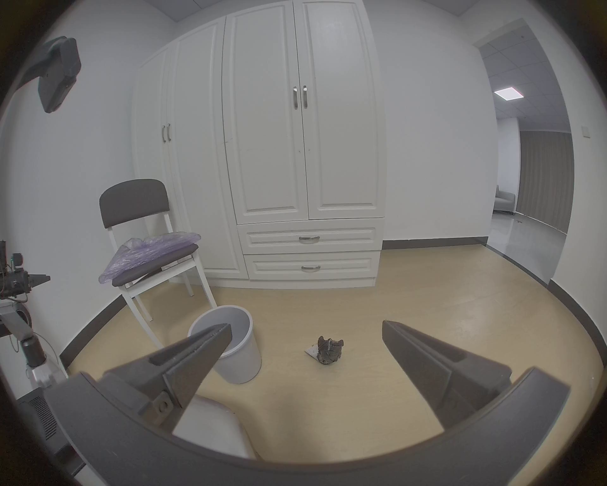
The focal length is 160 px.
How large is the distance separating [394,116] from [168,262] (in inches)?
68.67

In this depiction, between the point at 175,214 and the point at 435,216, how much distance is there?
2106mm

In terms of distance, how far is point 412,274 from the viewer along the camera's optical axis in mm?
1056

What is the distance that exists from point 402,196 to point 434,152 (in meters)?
0.516

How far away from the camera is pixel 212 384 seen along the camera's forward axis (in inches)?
18.00

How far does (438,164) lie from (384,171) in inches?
37.93

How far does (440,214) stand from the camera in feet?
4.197

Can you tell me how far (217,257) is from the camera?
3.185ft

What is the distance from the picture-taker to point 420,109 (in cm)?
95.6

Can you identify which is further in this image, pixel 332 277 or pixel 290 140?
pixel 332 277

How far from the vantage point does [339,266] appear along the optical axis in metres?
0.928

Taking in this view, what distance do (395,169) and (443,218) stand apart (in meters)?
0.717

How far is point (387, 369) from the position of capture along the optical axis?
0.492 metres

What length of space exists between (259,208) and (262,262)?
0.325 m

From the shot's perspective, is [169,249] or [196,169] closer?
[169,249]

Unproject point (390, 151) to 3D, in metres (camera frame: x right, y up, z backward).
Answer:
(0.707, 0.749, -1.131)

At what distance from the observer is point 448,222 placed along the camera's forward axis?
1297mm

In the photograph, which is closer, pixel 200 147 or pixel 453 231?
pixel 200 147

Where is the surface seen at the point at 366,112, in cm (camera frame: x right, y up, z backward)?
(29.4, 60.8, -61.2)

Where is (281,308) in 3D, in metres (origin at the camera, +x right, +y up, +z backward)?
(-0.120, -0.359, -0.877)

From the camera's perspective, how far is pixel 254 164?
74.4 centimetres

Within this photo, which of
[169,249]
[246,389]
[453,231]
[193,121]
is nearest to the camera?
[246,389]

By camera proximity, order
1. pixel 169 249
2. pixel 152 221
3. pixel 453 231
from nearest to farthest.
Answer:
1. pixel 169 249
2. pixel 152 221
3. pixel 453 231
